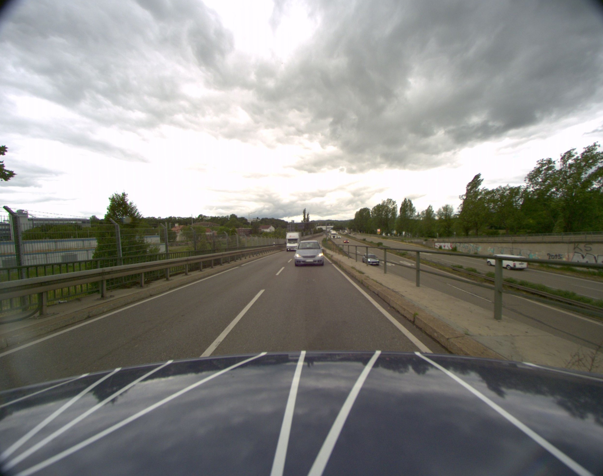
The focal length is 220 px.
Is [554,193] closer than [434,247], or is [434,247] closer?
[554,193]

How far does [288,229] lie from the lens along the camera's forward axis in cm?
7008

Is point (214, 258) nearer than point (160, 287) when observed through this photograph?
No

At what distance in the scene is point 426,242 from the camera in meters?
65.9

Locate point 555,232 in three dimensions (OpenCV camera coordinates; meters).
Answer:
(46.12, -0.98, 39.97)

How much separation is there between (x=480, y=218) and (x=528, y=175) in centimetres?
1372

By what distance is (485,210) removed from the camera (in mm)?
52431

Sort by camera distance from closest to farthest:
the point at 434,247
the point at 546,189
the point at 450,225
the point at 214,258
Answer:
1. the point at 214,258
2. the point at 546,189
3. the point at 434,247
4. the point at 450,225

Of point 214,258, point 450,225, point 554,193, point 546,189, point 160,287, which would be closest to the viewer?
point 160,287

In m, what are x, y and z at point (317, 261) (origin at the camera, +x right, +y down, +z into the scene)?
(0.93, 1.44, 13.46)

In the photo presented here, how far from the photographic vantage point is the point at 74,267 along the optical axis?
5.69 metres

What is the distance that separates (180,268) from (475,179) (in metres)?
81.8

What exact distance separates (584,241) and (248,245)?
133ft

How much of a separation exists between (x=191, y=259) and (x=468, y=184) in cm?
8266

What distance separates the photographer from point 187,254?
1097 cm

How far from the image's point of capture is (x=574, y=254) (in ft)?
92.7

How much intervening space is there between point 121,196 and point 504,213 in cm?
6587

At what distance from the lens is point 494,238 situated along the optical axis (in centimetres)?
4866

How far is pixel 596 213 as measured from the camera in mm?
36758

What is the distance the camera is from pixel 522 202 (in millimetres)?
48824

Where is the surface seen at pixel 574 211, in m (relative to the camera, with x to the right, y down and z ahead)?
(51.55, -4.94, 41.52)

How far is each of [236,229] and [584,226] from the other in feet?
205

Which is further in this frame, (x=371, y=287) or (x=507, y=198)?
(x=507, y=198)
